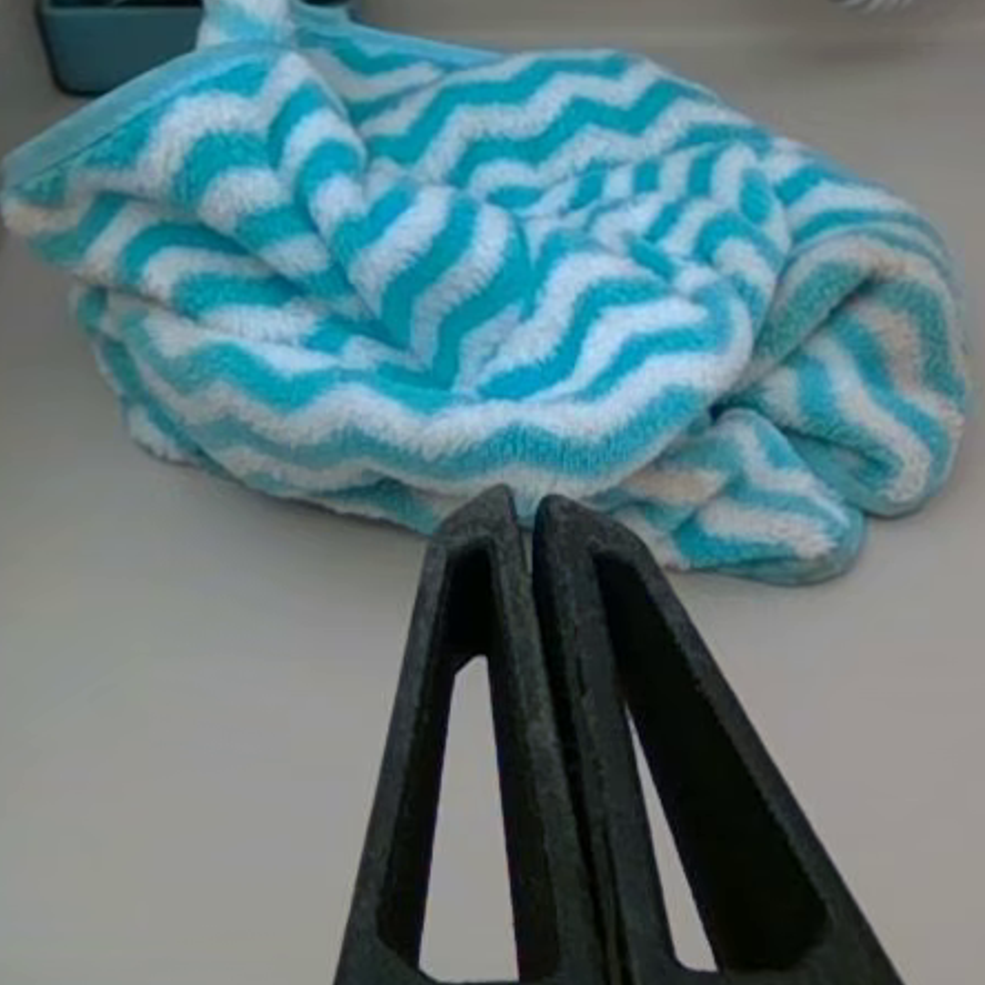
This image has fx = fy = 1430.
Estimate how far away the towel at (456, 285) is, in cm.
34.0
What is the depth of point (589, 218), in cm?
34.4
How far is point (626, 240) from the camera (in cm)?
33.4
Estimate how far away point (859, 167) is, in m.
0.48
